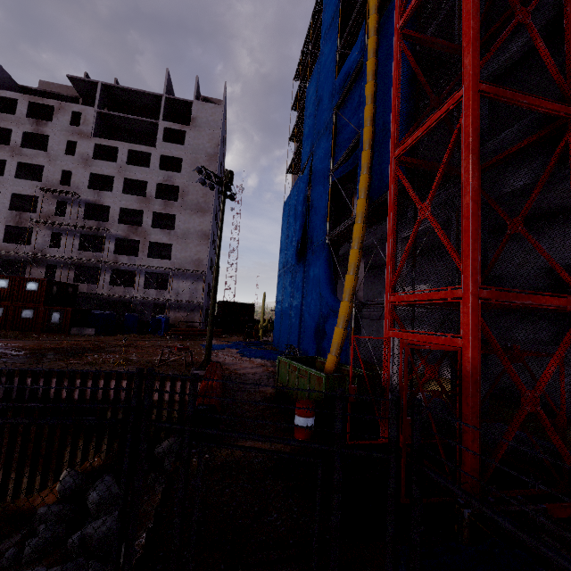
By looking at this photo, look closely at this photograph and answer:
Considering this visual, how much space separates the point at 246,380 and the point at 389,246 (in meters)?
9.82

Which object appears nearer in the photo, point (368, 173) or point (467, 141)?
point (467, 141)

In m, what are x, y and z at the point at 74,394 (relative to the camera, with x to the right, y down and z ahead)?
(-9.86, 5.11, 13.34)

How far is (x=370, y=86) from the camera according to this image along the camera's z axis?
37.6 ft

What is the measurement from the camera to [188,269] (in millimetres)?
36594

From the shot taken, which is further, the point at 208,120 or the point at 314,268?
the point at 208,120

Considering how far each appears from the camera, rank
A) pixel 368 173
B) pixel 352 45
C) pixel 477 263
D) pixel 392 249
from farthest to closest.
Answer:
1. pixel 352 45
2. pixel 368 173
3. pixel 392 249
4. pixel 477 263

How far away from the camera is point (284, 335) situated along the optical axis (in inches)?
1009

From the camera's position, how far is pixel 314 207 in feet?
64.4

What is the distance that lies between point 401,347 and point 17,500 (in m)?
17.3

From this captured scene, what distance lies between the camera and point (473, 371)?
15.9 ft

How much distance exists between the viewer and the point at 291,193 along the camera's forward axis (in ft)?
94.2

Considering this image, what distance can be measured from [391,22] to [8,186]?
1742 inches

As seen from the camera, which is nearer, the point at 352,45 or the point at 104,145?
the point at 352,45

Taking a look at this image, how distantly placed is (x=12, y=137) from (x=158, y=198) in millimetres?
17361

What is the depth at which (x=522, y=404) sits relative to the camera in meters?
5.12

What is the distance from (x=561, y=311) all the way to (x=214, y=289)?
13.7m

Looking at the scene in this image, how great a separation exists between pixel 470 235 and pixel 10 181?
4844 cm

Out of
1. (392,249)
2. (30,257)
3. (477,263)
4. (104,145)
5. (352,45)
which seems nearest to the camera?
(477,263)

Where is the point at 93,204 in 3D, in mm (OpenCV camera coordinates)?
(-25633, -10765, 38062)

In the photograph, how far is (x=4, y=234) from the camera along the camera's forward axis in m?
33.9

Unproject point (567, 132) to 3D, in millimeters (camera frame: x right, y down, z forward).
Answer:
(5811, -3149, 5875)

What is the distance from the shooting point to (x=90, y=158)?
36.6 metres
